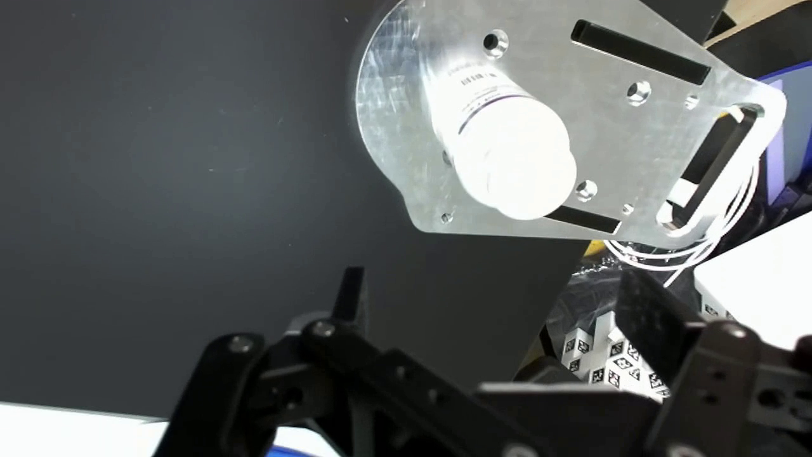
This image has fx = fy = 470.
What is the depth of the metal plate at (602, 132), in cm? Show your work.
True size ≈ 28.6 cm
Edges: (354, 104), (774, 132)
Size in pixels = √((774 − 354)² + (132 − 104)²) = 421 px
Depth = focal length × true size ÷ size in pixels = 470 × 28.6 ÷ 421 = 31.9 cm
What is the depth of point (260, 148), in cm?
30.9
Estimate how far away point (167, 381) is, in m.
0.402
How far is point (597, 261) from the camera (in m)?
0.641
